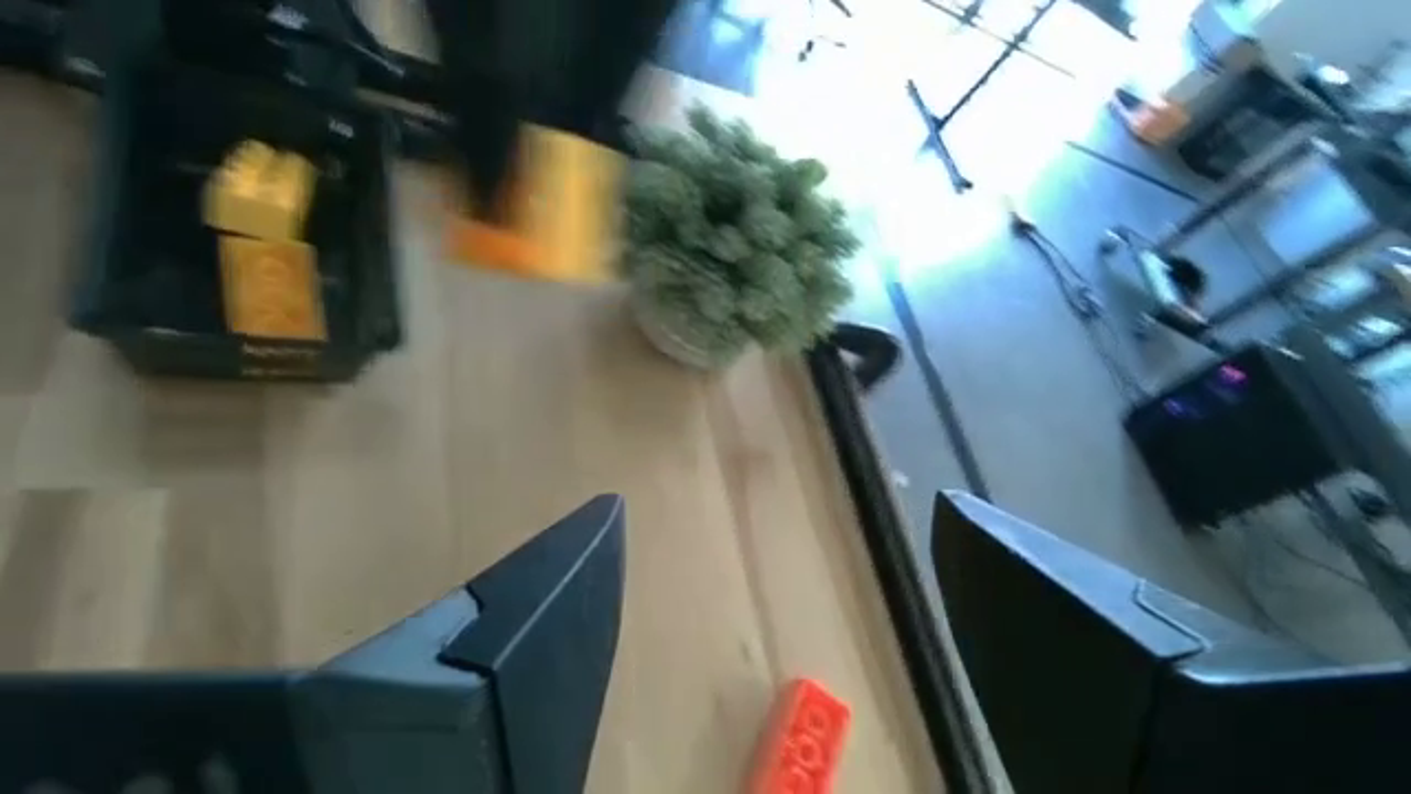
Compared with 0.21 m, is the green plant ball wider? Return JSON.

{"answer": false}

What is the camera-frame offset (left/right, up/down, forward/back) of the orange block at [799, 739] relative to the green plant ball at [739, 217]? Use m. Use signs: + is left and down and forward. Return JSON.

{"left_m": -0.028, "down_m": 0.258, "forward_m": -0.025}

